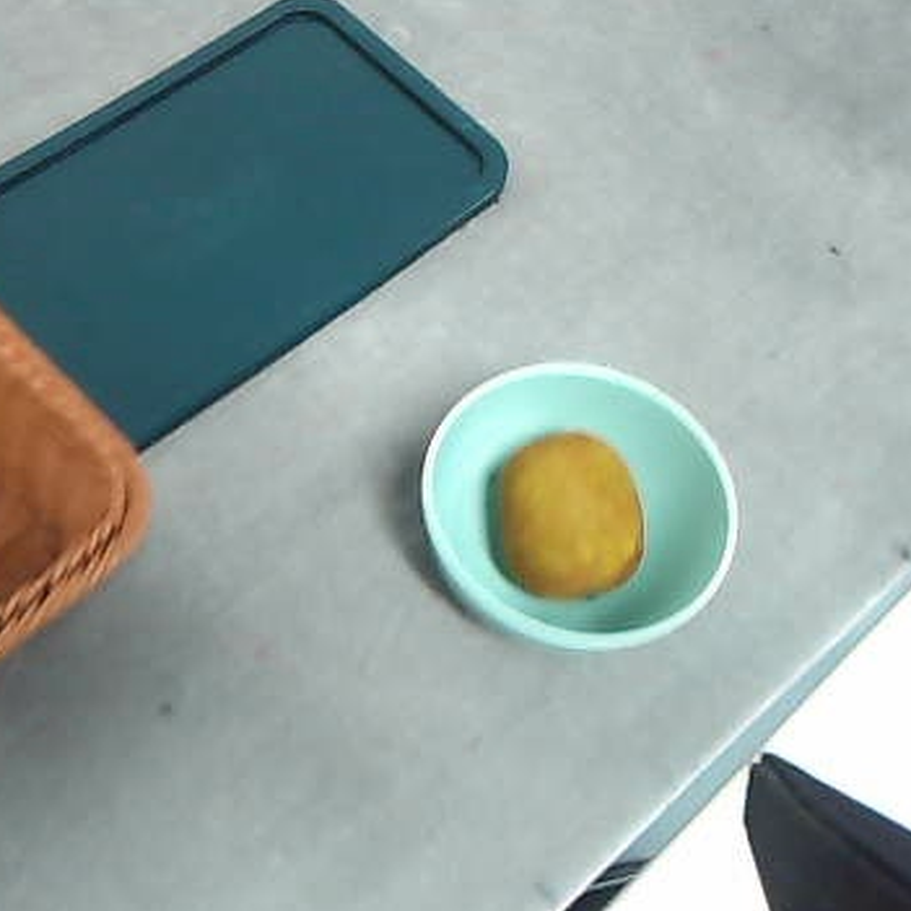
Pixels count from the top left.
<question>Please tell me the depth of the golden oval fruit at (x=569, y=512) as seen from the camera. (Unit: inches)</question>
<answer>About 18.1in.</answer>
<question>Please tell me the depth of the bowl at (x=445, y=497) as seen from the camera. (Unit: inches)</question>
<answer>About 19.2in.</answer>
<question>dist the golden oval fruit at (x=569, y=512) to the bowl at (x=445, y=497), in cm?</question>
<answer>About 5.3cm.</answer>
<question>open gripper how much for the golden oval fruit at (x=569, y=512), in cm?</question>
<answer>About 5.8cm.</answer>
